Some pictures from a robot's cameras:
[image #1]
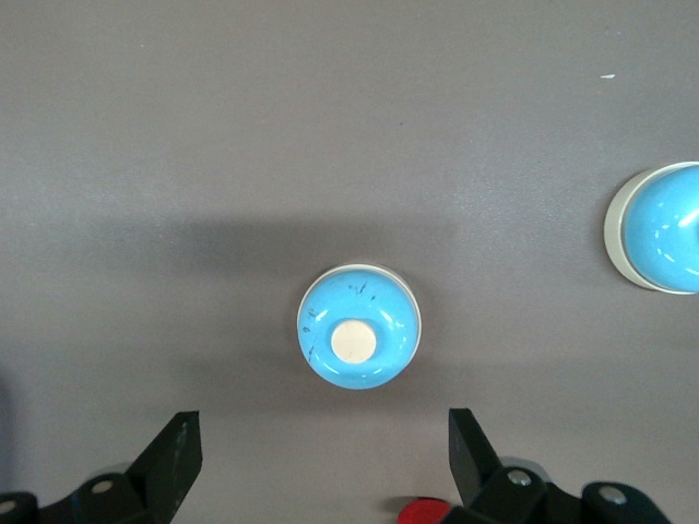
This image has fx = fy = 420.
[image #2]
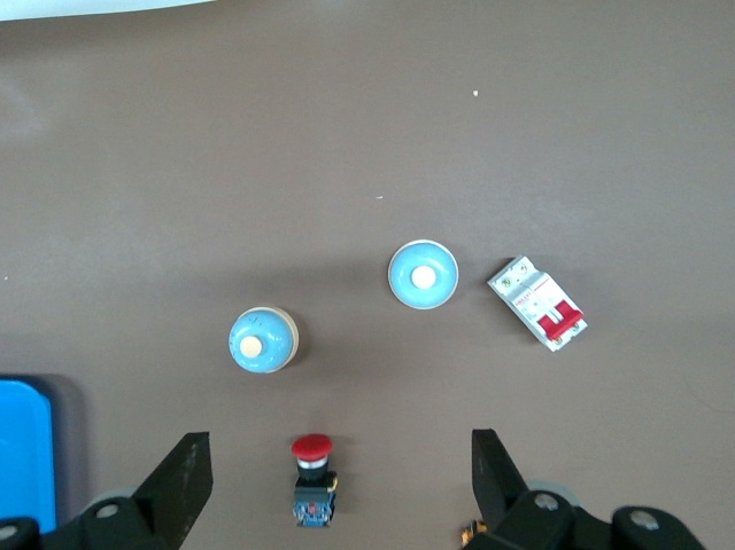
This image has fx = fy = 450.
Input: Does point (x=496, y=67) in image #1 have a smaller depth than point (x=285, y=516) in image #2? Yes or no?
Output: Yes.
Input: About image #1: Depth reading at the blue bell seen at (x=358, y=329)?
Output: 18.6cm.
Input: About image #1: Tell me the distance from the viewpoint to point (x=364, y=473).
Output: 23.5cm.
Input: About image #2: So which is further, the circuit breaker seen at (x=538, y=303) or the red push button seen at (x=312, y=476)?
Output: The red push button.
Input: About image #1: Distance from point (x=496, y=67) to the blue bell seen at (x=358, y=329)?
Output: 14.7cm.
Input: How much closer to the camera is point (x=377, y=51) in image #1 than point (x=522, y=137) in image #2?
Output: 18.4cm.
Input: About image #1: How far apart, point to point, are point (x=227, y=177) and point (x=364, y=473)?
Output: 18.0cm.
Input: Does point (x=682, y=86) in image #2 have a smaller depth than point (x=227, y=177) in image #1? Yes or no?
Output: No.
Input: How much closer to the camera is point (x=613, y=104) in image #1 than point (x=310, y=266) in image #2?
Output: 22.0cm.
